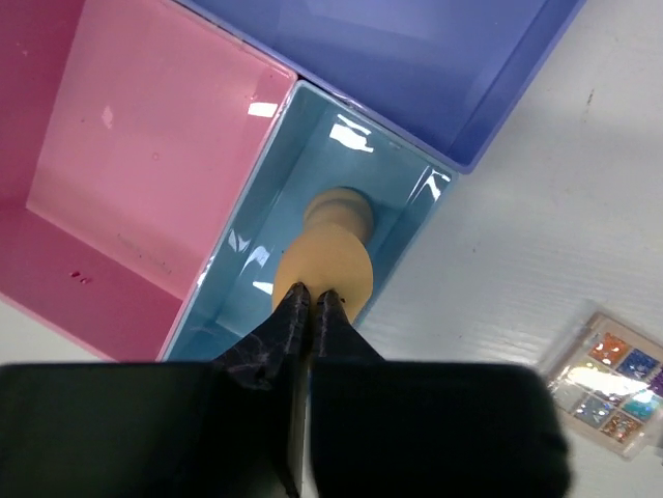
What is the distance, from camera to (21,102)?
0.225 meters

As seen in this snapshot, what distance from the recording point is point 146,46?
0.229 meters

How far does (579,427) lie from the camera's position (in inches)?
10.06

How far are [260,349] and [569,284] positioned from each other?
21.3 centimetres

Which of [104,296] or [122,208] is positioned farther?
[122,208]

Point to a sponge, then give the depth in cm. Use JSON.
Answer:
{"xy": [325, 259], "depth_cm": 14.8}

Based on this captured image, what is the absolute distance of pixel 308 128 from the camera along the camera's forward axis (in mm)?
212

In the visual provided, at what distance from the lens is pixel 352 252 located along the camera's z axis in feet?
0.498

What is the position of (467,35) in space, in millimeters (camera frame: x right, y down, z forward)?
(70, -111, 207)

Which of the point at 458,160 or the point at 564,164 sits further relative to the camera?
the point at 564,164

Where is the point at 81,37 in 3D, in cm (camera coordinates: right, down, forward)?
(-14.5, -12.4, 23.3)

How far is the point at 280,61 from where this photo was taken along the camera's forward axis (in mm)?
157

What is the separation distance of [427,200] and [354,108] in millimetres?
56

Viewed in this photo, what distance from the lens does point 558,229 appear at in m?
0.228

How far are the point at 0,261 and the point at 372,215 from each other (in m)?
0.207

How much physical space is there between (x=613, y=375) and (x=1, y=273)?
0.353m

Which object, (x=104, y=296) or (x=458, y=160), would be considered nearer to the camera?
(x=458, y=160)

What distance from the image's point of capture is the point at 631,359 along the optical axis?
24.0 cm
